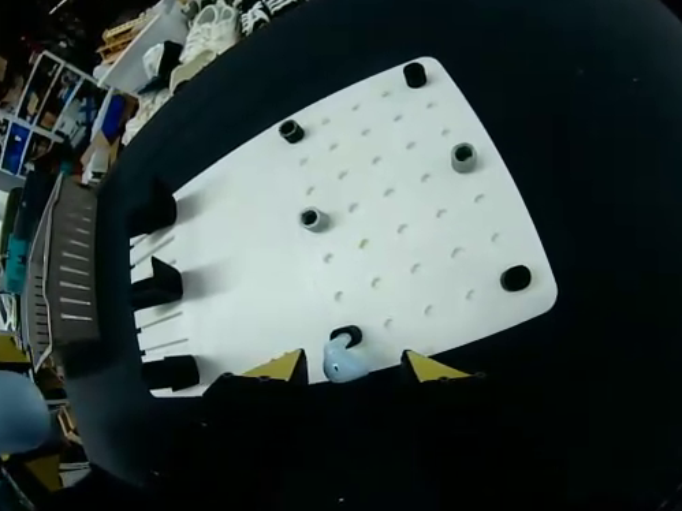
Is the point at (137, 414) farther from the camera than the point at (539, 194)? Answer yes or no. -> Yes.
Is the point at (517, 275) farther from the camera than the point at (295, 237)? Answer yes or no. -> No.
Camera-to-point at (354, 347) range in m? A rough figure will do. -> 0.13 m.
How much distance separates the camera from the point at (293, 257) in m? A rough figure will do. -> 0.15 m.
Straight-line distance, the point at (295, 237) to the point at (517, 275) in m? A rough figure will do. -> 0.11 m.
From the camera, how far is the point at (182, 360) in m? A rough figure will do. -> 0.16 m.
